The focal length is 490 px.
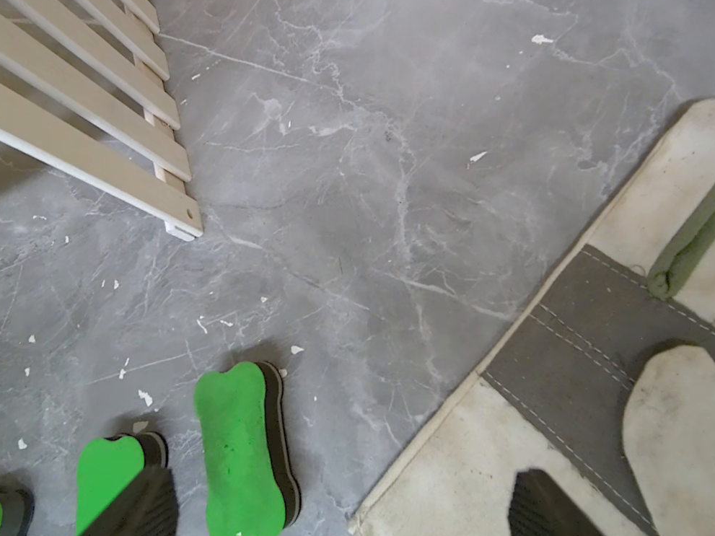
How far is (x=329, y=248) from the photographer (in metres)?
0.259

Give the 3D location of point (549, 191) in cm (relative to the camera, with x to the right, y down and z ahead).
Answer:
(9.2, -3.5, 23.7)

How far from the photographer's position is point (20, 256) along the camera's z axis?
0.311 meters

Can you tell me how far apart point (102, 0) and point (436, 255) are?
229 millimetres

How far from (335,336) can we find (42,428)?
0.183m

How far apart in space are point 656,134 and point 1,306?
38.7 cm

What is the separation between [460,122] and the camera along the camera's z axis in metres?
0.254

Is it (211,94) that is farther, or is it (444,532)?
(211,94)

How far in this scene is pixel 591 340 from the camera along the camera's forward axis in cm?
21.5

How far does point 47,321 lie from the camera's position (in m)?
0.295

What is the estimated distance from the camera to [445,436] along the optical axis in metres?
0.222

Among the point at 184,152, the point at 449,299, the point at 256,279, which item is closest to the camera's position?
the point at 449,299

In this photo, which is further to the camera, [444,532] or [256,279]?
[256,279]

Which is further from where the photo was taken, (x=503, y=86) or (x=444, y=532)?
(x=503, y=86)

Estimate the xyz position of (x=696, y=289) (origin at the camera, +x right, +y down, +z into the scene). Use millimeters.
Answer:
(138, 7, 209)

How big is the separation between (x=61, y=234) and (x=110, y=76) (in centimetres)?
11.5

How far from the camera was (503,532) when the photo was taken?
0.212 meters

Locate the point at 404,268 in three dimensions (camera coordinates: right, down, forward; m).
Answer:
(0.023, -0.001, 0.247)

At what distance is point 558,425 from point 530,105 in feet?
0.464

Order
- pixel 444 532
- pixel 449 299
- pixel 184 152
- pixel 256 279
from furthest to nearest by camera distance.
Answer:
pixel 184 152, pixel 256 279, pixel 449 299, pixel 444 532

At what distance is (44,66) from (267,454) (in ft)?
0.603

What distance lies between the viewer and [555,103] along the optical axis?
0.243 meters

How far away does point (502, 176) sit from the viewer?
0.799 ft
